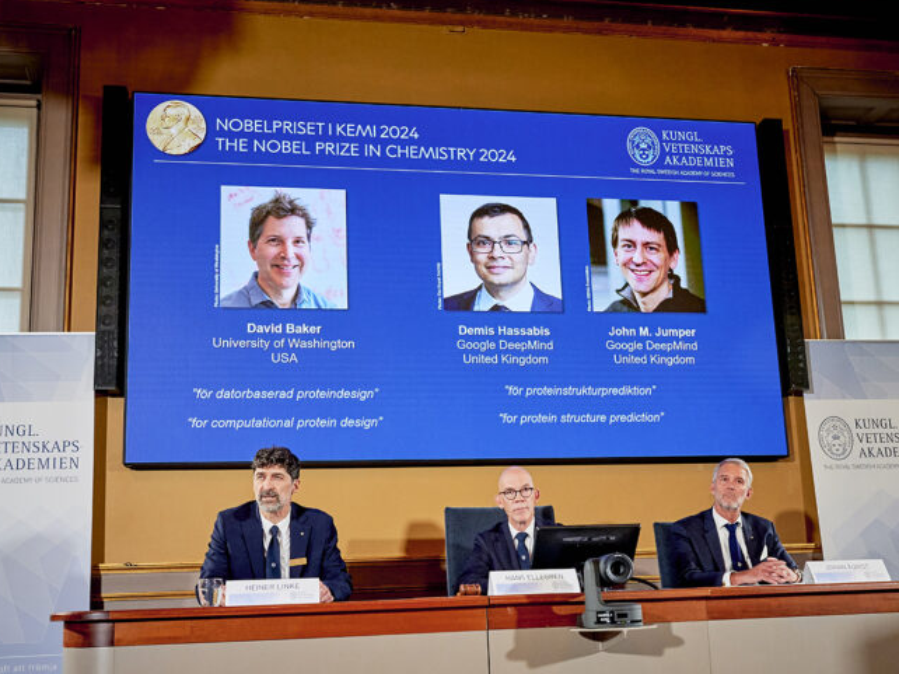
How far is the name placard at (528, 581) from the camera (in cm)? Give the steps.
Edges: (488, 583), (579, 580)
True span ≈ 28.7 cm
Span in the image = √((579 − 488)² + (583 − 580)²) = 91 px
Focal length ≈ 890 px
Depth = focal length × true span / span in the image = 890 × 28.7 / 91 = 280.7 cm
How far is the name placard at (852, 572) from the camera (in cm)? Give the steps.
Edges: (802, 572), (888, 570)
True span ≈ 28.8 cm
Span in the image = √((888 − 802)² + (572 − 570)²) = 86 px
Depth = focal length × true span / span in the image = 890 × 28.8 / 86 = 298.0 cm
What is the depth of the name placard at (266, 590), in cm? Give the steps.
Edges: (222, 594), (320, 590)
True span ≈ 29.4 cm
Span in the image = √((320 − 222)² + (594 − 590)²) = 98 px
Depth = focal length × true span / span in the image = 890 × 29.4 / 98 = 267.0 cm
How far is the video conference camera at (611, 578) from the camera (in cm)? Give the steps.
Edges: (611, 553), (611, 630)
True span ≈ 22.4 cm
Span in the image = 630 − 553 = 77 px
Depth = focal length × true span / span in the image = 890 × 22.4 / 77 = 258.9 cm
